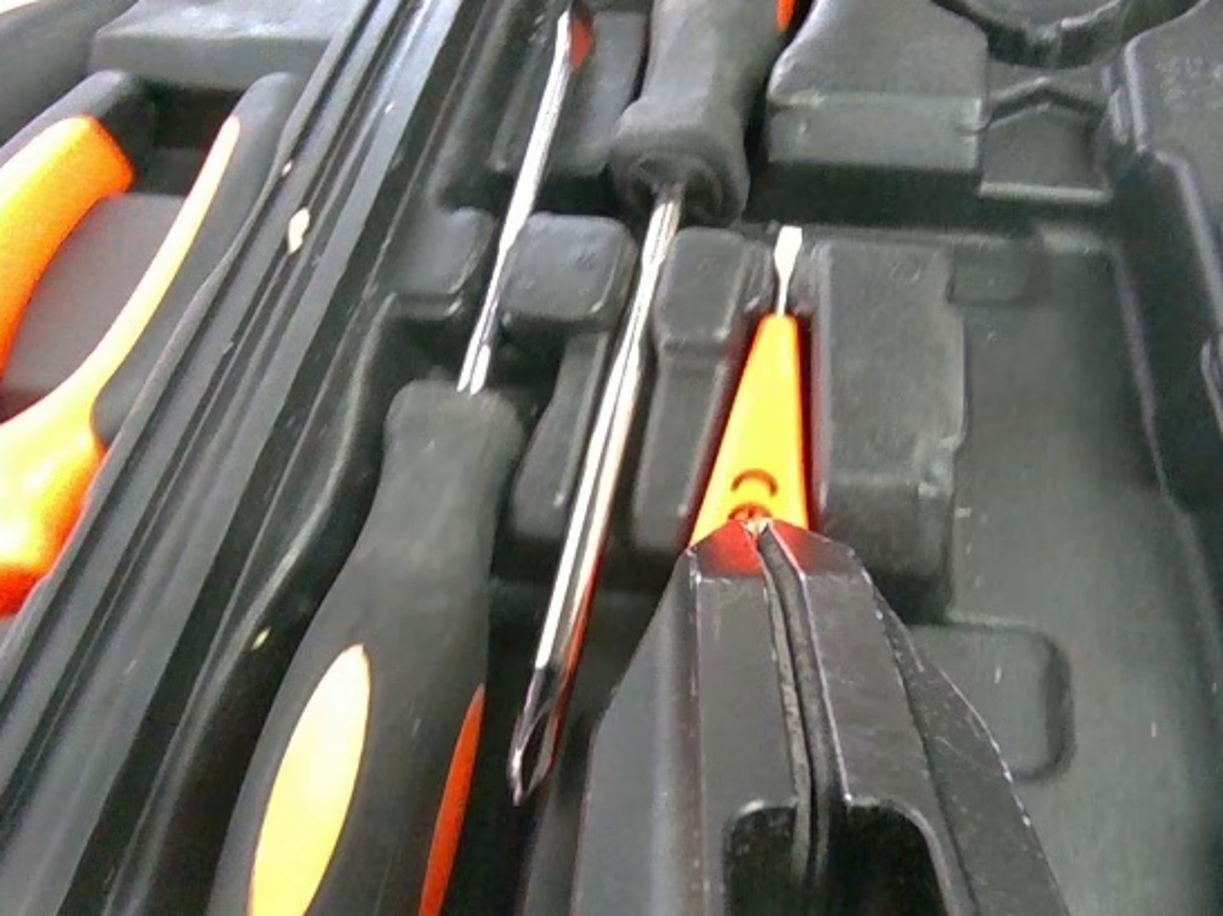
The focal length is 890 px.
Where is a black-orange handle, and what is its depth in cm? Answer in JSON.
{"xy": [334, 872], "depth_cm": 8.6}
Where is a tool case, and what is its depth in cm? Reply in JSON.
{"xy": [1091, 789], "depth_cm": 10.4}
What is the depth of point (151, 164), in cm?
15.8
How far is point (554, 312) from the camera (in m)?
0.122
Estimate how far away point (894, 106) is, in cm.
13.7
